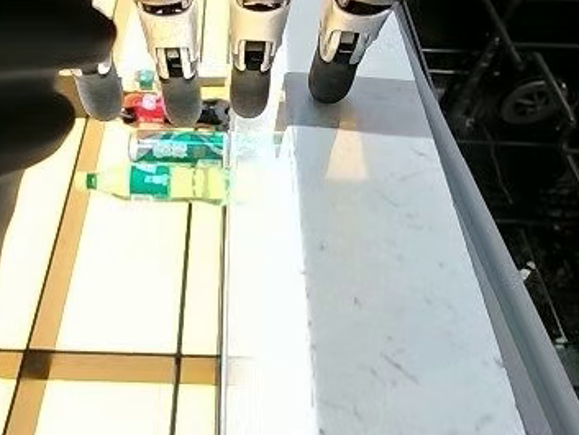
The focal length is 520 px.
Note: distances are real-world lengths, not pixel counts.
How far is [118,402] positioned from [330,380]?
588 mm

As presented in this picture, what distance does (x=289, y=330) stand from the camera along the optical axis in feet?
0.316

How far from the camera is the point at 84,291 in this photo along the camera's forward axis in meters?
0.667

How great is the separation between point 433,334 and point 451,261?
19 mm

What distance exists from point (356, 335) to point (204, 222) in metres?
0.656

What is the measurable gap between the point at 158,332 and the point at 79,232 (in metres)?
0.201

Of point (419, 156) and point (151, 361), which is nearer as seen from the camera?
point (419, 156)

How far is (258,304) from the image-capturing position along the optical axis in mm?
185

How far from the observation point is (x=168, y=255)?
718 mm

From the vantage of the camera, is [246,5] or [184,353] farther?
[184,353]

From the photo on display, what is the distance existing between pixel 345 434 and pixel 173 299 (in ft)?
2.052

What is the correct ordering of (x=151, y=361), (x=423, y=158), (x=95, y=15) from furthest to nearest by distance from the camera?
(x=151, y=361), (x=423, y=158), (x=95, y=15)

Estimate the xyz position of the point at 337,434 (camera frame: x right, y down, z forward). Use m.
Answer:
(0.008, 0.035, 0.083)

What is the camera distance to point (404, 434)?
86mm

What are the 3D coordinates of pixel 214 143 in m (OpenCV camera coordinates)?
(-0.101, -0.100, 0.702)

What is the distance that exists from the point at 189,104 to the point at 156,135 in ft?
1.921

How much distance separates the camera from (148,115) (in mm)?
735

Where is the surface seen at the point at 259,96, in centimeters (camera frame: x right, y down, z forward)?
(-0.8, -3.2, 14.1)

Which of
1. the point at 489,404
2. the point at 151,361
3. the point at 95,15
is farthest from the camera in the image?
the point at 151,361

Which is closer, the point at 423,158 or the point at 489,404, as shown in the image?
the point at 489,404

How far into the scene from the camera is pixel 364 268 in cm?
10.6

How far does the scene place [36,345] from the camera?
24.14 inches

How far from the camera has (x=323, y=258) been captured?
0.106m
